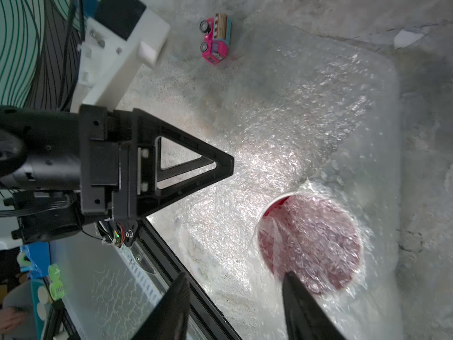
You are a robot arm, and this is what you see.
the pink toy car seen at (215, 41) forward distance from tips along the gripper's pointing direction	23.7 cm
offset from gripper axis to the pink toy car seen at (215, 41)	Left: 2.3 cm, then up: 11.7 cm
